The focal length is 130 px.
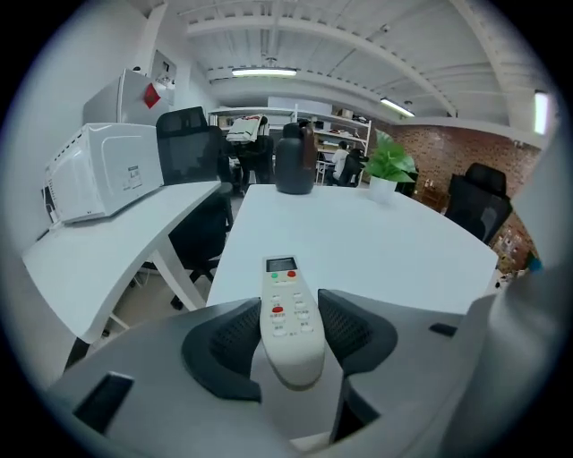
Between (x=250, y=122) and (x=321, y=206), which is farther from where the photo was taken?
(x=250, y=122)

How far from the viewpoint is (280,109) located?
2.368 m

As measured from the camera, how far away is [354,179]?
92.03 inches

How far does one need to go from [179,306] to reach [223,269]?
3.436ft

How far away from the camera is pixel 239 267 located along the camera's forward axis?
6.25 inches

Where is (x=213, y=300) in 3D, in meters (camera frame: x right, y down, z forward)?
(-0.076, 0.077, 0.118)

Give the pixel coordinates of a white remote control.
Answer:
[286, 313]

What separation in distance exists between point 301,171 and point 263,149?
1158 mm

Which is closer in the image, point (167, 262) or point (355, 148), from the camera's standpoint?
point (167, 262)

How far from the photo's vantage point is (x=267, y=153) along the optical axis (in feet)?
4.316

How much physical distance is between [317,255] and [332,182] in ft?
9.277

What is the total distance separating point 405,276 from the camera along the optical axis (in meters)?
0.148

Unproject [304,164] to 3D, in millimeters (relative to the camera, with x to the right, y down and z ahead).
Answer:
(43, -159, 329)

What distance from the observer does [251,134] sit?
1.073 meters

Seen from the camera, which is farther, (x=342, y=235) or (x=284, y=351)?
(x=342, y=235)

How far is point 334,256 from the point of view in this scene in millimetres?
186

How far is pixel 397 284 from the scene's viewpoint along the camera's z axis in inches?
5.40

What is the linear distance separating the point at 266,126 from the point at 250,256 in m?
1.535
